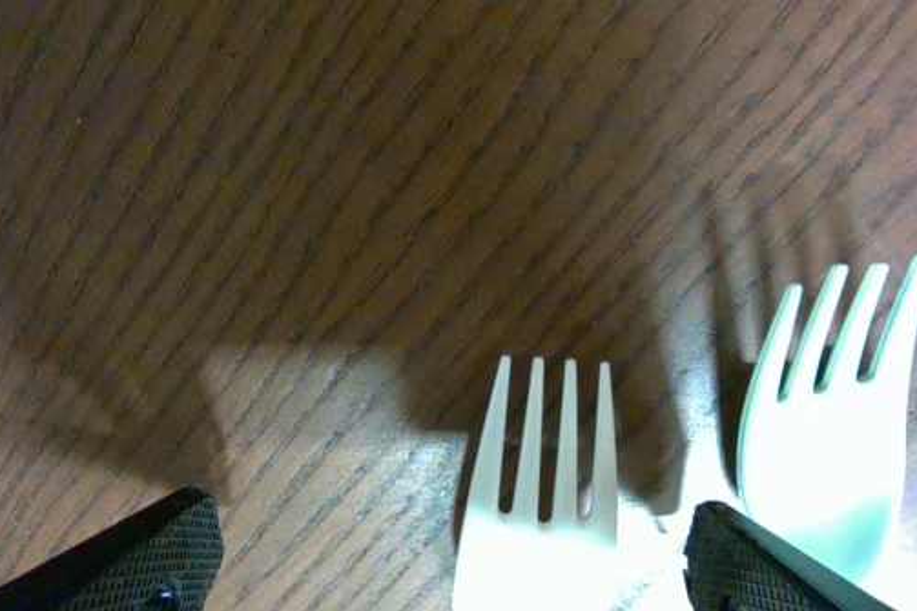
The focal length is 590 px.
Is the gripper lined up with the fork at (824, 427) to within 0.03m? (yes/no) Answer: no
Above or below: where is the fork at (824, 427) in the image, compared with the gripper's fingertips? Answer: above
